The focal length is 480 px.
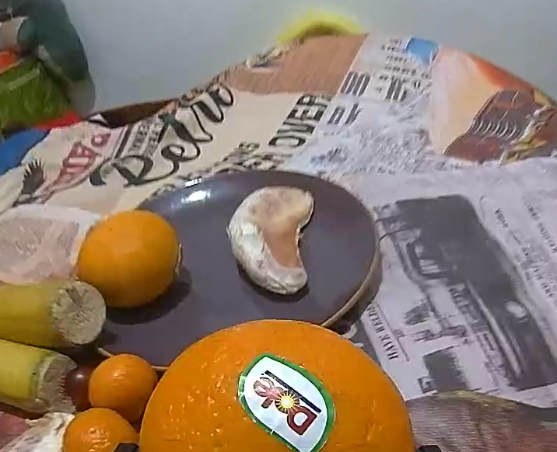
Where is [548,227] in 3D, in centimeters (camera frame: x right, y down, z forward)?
(19.5, -0.8, 31.2)

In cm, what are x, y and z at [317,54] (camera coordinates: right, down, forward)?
(5.6, -25.4, 67.4)

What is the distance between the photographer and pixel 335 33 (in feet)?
4.790

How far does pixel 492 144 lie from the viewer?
445 mm

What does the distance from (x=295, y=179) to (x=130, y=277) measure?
5.73 inches

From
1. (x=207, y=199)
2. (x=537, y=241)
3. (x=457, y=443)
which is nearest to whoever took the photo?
(x=457, y=443)

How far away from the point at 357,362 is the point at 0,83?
5.617ft

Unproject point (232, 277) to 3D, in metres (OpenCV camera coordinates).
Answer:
(-0.028, 0.031, 0.294)

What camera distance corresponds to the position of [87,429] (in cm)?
16.7

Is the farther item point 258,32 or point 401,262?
point 258,32

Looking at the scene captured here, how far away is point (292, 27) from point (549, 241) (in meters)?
1.357

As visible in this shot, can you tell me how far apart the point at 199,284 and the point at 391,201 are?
0.148m

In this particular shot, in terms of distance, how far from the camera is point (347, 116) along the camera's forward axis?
0.562 m

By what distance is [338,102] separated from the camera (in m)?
0.588

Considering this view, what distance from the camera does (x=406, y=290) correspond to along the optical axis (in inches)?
10.27

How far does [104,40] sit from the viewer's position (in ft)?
5.312

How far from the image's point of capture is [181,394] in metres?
0.093

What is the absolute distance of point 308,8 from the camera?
1.434m

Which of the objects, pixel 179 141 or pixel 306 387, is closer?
pixel 306 387

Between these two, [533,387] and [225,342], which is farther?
[533,387]

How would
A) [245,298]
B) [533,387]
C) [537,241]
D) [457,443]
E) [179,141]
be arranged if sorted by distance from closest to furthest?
[457,443]
[533,387]
[245,298]
[537,241]
[179,141]

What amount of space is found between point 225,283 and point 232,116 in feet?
1.167

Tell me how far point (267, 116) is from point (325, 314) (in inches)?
15.18
